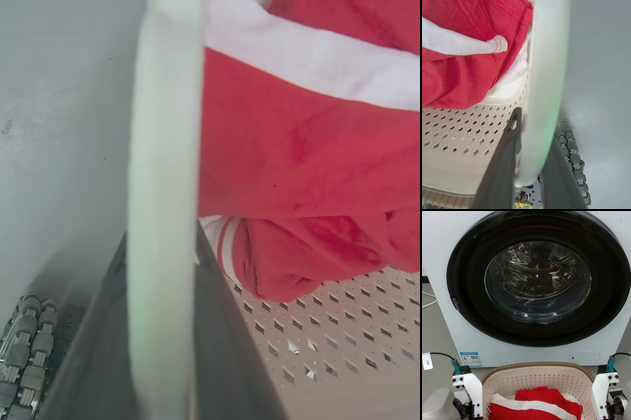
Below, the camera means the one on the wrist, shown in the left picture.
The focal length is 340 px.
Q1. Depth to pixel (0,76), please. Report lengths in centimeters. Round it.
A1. The depth is 36 cm.

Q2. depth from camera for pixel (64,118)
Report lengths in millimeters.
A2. The camera is 391 mm from pixel (64,118).

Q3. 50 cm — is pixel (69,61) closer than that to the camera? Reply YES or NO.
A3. YES

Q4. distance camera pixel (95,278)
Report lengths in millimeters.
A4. Looks like 463 mm.

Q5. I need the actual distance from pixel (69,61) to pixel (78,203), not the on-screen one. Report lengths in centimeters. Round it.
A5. It comes to 17 cm.

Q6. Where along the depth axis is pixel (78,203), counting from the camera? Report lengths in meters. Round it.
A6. Roughly 0.43 m from the viewpoint.

